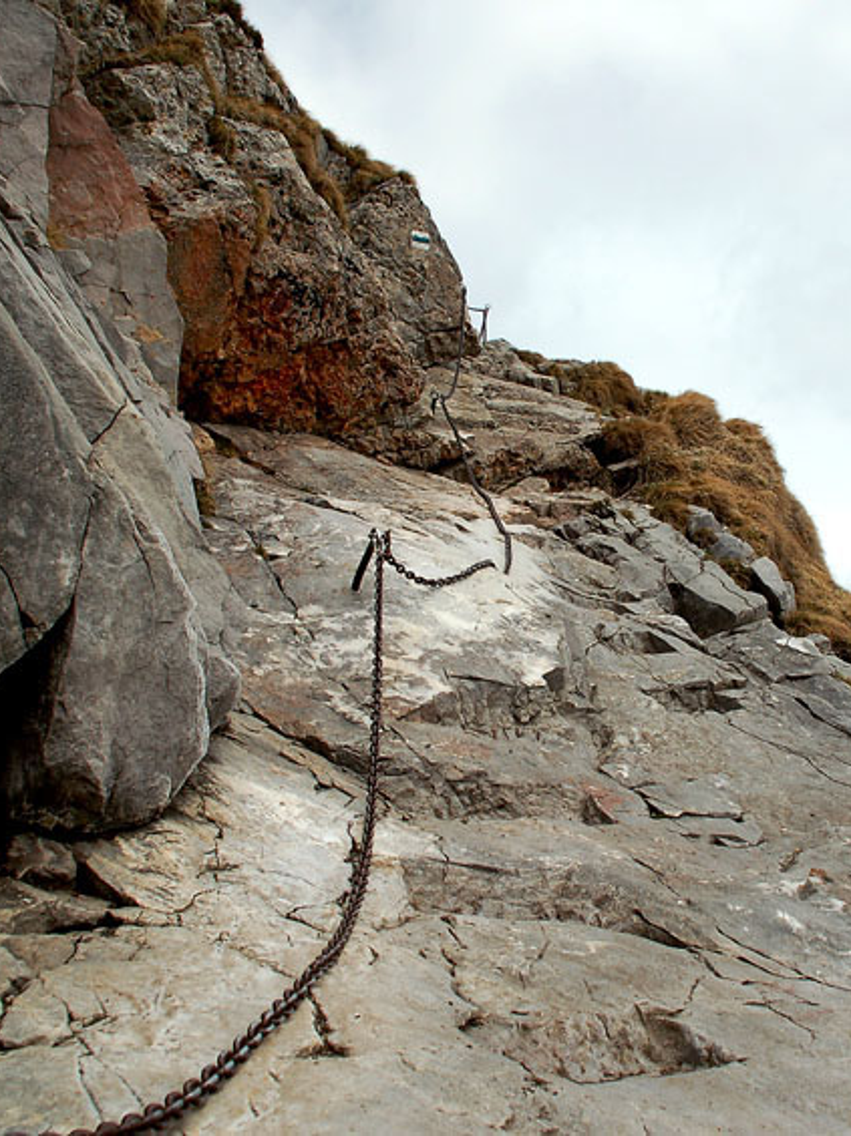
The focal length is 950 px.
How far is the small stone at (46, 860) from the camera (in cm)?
418.0
